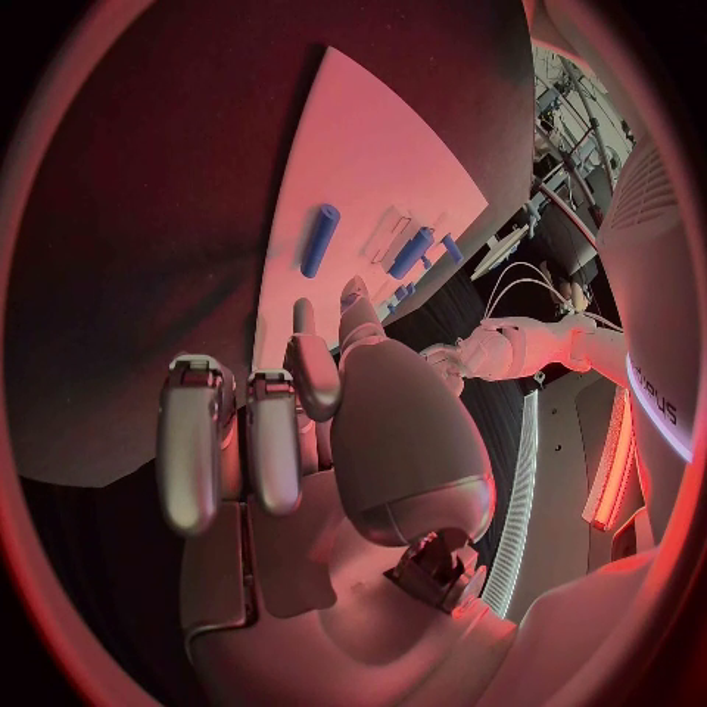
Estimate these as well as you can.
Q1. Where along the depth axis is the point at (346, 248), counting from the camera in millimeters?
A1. 176mm

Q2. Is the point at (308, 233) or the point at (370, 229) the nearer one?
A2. the point at (308, 233)

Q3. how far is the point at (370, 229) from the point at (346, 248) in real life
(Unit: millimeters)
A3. 27mm

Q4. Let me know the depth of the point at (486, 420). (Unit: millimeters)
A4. 1514mm

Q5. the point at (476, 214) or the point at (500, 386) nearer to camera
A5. the point at (476, 214)

